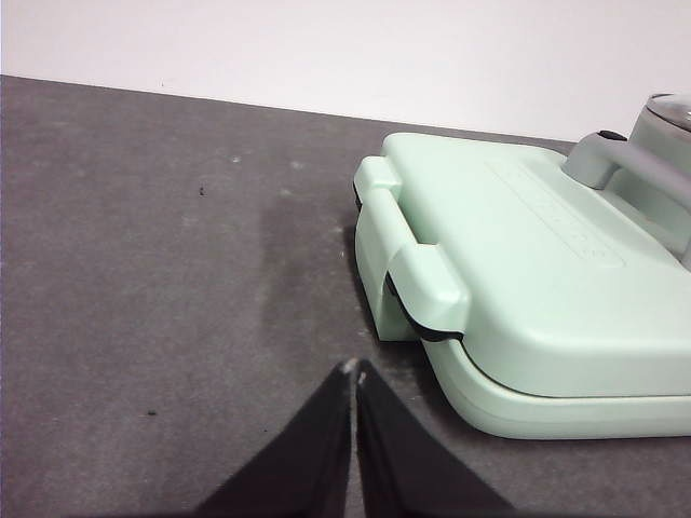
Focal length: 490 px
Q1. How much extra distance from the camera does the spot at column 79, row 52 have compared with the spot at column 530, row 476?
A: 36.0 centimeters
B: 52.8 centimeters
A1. A

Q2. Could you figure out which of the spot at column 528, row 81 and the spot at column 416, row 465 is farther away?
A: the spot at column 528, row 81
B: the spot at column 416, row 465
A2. A

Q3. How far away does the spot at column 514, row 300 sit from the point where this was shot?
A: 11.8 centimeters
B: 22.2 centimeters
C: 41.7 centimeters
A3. B

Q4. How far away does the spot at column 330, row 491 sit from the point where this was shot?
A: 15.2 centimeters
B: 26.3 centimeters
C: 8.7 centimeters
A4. C

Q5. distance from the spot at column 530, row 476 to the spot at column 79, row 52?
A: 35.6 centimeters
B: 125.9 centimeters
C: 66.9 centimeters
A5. C

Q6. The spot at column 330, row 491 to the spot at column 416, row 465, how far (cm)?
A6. 2.0 centimeters

